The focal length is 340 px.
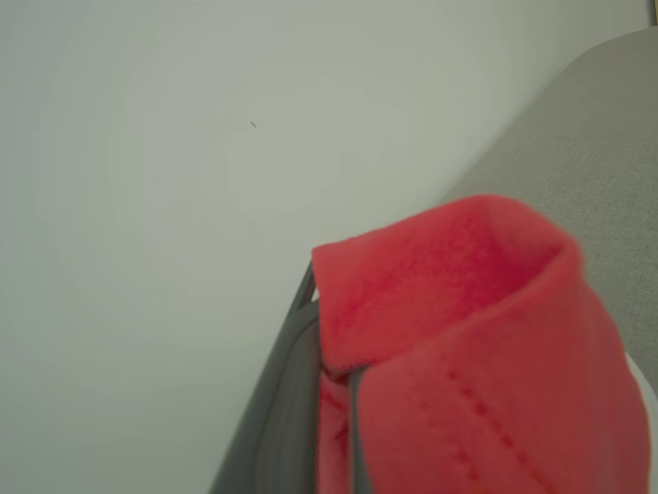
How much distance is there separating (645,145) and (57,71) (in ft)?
1.654

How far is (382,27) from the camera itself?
436mm

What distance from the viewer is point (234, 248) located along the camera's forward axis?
41.3cm

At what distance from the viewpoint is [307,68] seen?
0.400 metres

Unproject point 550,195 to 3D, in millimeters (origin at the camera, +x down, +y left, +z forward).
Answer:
(-45, -192, 295)

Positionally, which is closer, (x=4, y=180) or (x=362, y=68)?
(x=4, y=180)

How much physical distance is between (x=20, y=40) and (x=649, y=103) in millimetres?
564

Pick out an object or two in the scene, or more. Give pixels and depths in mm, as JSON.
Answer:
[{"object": "seat", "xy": [655, 136], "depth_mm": 281}]

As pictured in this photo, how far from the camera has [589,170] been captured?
0.958ft

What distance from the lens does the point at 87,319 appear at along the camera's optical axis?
342 mm

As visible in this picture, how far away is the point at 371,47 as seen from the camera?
1.424 ft

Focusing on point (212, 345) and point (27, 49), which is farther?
point (212, 345)

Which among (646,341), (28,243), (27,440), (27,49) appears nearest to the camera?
(646,341)

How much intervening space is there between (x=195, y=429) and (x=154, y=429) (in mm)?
96

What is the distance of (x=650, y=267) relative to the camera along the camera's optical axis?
0.205 m

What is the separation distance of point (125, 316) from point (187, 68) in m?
0.271

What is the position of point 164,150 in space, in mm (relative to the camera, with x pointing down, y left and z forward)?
(-99, 169, 341)

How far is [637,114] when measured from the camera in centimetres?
31.3
